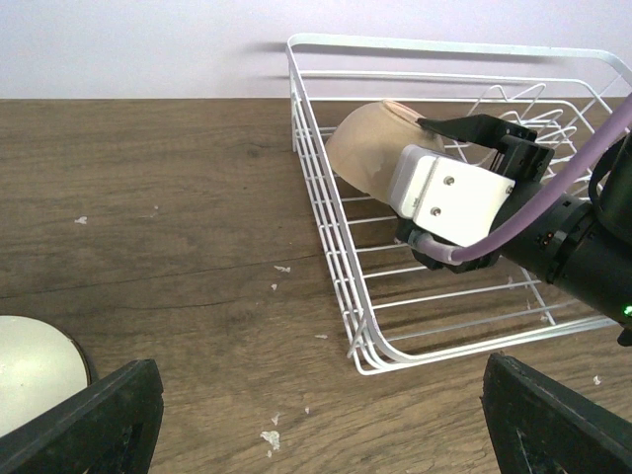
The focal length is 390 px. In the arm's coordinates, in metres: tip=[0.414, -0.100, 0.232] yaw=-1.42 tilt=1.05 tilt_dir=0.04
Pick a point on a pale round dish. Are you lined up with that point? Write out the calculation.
Pale round dish: at (30, 370)
Spot straight below the gripper: (263, 462)
Offset right in the image ~ -0.146 m
Offset up in the image ~ 0.040 m
Image right, in the arm's axes = (cos(yaw), sin(yaw)) = (cos(-1.42), sin(-1.42)) = (0.150, -0.989)
Image up, in the arm's axes = (-sin(yaw), cos(yaw)) = (0.989, 0.150)
Move = offset right * image right + offset up * image up = -0.146 * (0.150, -0.989) + 0.040 * (0.989, 0.150) = (0.018, 0.150) m
Goal = tip + move = (0.414, -0.100) + (0.018, 0.150) = (0.432, 0.050) m
Length of the move = sqrt(0.018**2 + 0.150**2) = 0.151 m
Lined up (within 0.02 m)? 0.151 >= 0.02, so no
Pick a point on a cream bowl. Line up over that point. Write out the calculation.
Cream bowl: at (365, 148)
Spot straight below the gripper: (263, 462)
Offset right in the image ~ 0.056 m
Offset up in the image ~ 0.208 m
Image right, in the arm's axes = (cos(yaw), sin(yaw)) = (cos(-1.42), sin(-1.42)) = (0.150, -0.989)
Image up, in the arm's axes = (-sin(yaw), cos(yaw)) = (0.989, 0.150)
Move = offset right * image right + offset up * image up = 0.056 * (0.150, -0.989) + 0.208 * (0.989, 0.150) = (0.214, -0.024) m
Goal = tip + move = (0.414, -0.100) + (0.214, -0.024) = (0.628, -0.124) m
Length of the move = sqrt(0.214**2 + (-0.024)**2) = 0.215 m
Lined up already (within 0.02 m)? 0.215 >= 0.02, so no
